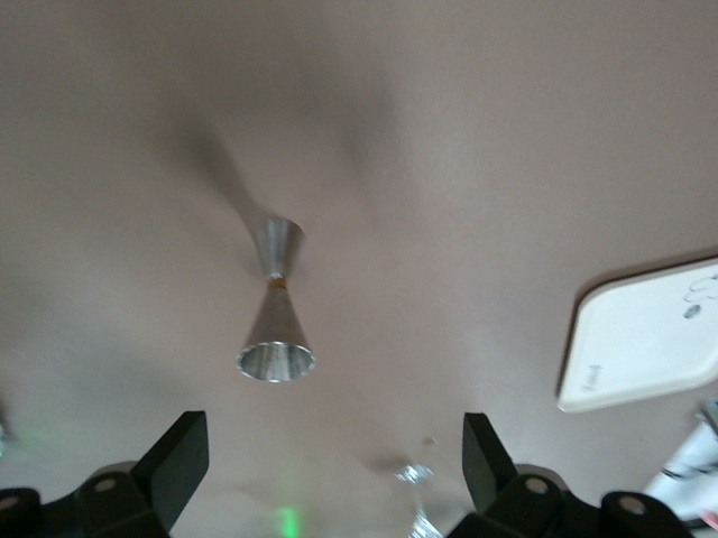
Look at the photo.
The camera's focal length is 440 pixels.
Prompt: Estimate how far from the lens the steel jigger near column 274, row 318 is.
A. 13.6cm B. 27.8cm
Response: B. 27.8cm

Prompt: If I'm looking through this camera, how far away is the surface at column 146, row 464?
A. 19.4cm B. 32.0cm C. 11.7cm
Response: C. 11.7cm

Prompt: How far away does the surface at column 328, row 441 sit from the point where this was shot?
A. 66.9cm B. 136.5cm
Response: A. 66.9cm

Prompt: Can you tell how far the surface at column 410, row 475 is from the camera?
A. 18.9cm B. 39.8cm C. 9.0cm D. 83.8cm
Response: D. 83.8cm

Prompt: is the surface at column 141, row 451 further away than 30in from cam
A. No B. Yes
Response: A. No

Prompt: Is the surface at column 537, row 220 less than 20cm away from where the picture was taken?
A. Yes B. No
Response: B. No

